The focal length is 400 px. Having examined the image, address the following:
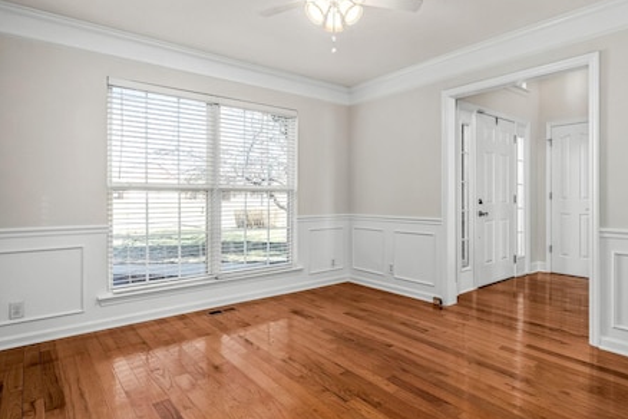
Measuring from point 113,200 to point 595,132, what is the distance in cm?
399

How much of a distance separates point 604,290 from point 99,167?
4.16 meters

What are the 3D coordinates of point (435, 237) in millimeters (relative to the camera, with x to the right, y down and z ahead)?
(1313, 299, 4174)

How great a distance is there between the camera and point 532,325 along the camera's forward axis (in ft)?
10.8

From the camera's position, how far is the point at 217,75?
4.26 meters

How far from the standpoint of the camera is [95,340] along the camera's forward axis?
11.2ft

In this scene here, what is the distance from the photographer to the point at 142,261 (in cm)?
392

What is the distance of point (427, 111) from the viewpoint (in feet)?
13.8

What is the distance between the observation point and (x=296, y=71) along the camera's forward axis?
460 centimetres

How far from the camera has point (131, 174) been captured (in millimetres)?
3845

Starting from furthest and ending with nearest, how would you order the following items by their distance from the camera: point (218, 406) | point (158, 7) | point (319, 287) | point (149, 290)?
1. point (319, 287)
2. point (149, 290)
3. point (158, 7)
4. point (218, 406)

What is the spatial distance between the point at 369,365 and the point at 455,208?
2.10 m

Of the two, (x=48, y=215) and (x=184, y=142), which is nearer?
(x=48, y=215)

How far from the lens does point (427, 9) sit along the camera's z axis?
9.67 feet

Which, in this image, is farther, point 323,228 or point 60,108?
point 323,228

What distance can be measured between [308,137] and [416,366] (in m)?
3.11

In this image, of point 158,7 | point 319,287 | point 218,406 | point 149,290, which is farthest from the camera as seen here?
point 319,287

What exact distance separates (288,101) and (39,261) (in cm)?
282

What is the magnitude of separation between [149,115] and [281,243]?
1.90 metres

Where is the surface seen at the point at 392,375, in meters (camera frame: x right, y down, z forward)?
(0.51, 1.05, 2.50)

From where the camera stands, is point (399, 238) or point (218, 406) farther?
point (399, 238)

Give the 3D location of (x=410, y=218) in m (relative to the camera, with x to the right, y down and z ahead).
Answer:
(1.11, 0.10, 4.43)

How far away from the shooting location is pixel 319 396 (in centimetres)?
229
